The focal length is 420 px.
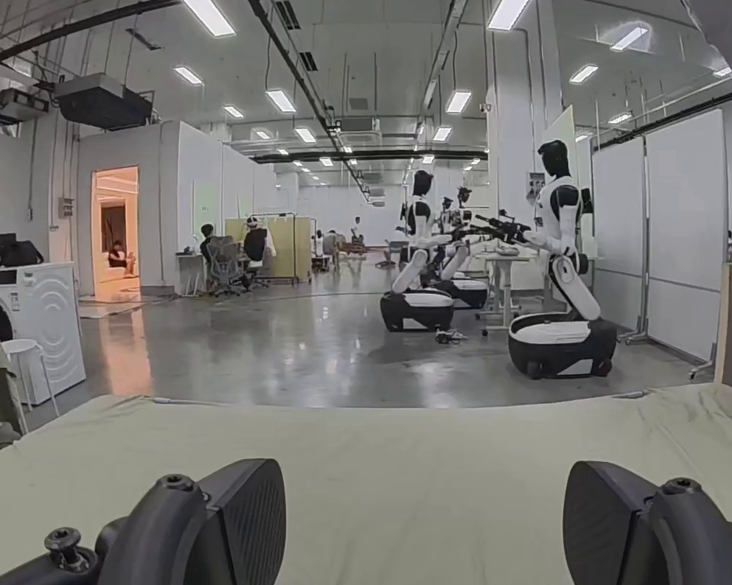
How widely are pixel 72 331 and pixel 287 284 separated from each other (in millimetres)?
5631

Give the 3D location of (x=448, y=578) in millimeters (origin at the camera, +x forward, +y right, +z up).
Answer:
(471, 98, -386)

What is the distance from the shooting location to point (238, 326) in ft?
15.74

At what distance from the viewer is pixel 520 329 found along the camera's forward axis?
2688 mm

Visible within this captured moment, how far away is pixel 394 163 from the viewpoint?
26.820 feet

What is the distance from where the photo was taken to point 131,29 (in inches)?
245.68

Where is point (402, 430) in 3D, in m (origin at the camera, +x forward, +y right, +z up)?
(0.965, 0.081, -0.331)

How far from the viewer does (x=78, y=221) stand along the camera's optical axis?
6.80 meters

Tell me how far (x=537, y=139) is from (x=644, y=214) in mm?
3138

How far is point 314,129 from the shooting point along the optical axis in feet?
27.25

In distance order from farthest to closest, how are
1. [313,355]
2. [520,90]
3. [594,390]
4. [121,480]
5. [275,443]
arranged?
1. [520,90]
2. [313,355]
3. [594,390]
4. [275,443]
5. [121,480]

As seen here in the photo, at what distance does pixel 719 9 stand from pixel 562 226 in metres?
1.64

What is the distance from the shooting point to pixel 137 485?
2.295 feet

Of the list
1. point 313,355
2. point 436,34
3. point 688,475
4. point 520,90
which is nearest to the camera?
point 688,475

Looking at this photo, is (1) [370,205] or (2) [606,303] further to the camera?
(1) [370,205]

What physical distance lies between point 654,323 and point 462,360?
1.69 metres

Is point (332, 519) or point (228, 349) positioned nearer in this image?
point (332, 519)

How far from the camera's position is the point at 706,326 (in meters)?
2.23

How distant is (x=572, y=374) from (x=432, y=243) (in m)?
1.89

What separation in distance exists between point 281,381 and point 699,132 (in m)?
3.42

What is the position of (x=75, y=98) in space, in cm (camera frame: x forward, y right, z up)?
(514.1, -465.1, 293.1)

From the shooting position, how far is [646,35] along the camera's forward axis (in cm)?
576.6

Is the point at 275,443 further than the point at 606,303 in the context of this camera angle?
No
